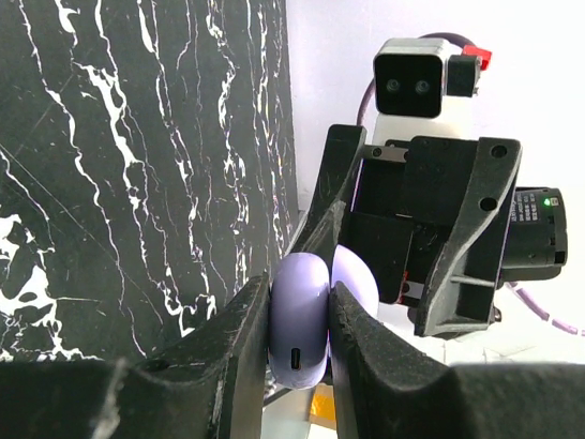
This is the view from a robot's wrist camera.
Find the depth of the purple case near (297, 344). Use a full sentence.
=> The purple case near (297, 344) lies at roughly 0.133 m from the camera.
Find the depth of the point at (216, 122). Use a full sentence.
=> The point at (216, 122) lies at roughly 0.390 m from the camera.
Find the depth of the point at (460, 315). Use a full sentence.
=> The point at (460, 315) lies at roughly 0.208 m from the camera.
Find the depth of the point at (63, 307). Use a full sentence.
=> The point at (63, 307) lies at roughly 0.222 m from the camera.
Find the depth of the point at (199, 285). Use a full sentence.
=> The point at (199, 285) lies at roughly 0.376 m from the camera.
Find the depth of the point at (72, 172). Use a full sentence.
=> The point at (72, 172) lies at roughly 0.223 m from the camera.
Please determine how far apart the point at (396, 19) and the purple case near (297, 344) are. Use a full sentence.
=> The 3D distance between the point at (396, 19) and the purple case near (297, 344) comes to 0.561 m.
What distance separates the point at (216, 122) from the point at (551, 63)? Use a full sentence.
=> Going straight from the point at (216, 122) to the point at (551, 63) covers 0.462 m.
